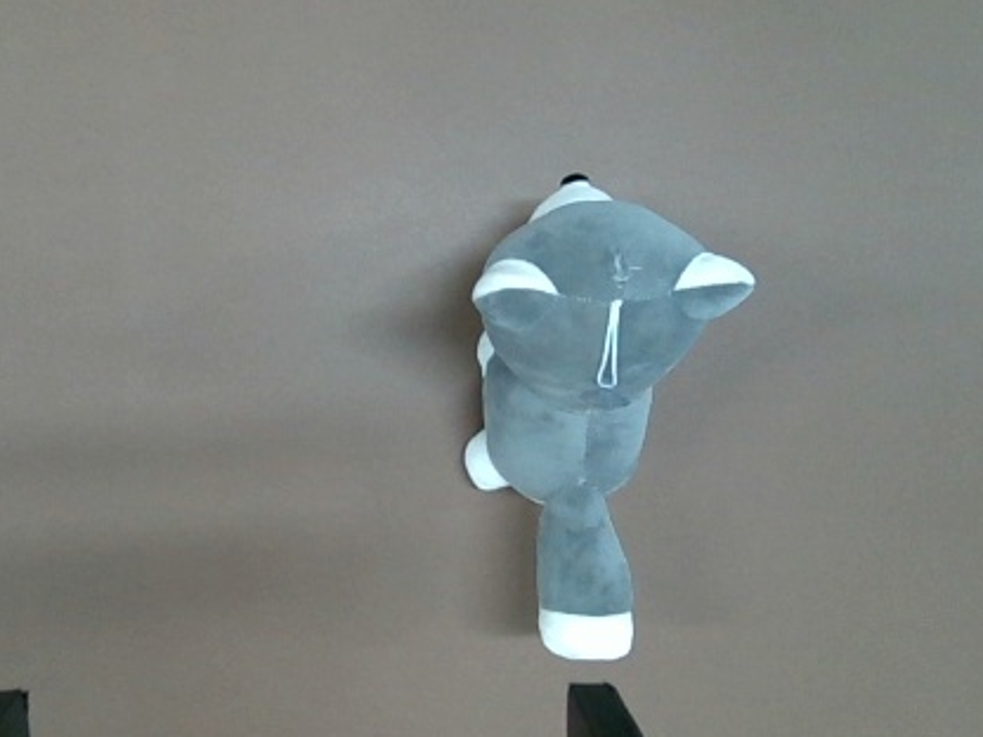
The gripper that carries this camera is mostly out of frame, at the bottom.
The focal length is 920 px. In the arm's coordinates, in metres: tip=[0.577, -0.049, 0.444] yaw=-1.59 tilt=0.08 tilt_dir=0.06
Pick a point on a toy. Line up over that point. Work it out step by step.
Toy: pixel (599, 294)
Spot straight below the gripper: (342, 432)
Gap right in the image ≈ 0.130 m
Gap up in the image ≈ 0.084 m
Image right, in the arm's axes = (cos(yaw), sin(yaw)) = (cos(-1.59), sin(-1.59)) = (-0.019, -1.000)
Image up, in the arm's axes = (-sin(yaw), cos(yaw)) = (1.000, -0.019)
Move = gap right × image right + gap up × image up = 0.130 × (-0.019, -1.000) + 0.084 × (1.000, -0.019) = (0.082, -0.132) m
New position = tip + move = (0.577, -0.049) + (0.082, -0.132) = (0.659, -0.181) m
Distance to move = √(0.082² + (-0.132)²) = 0.155 m
Lined up before moving (within 0.02 m)? 0.155 ≥ 0.02, so no
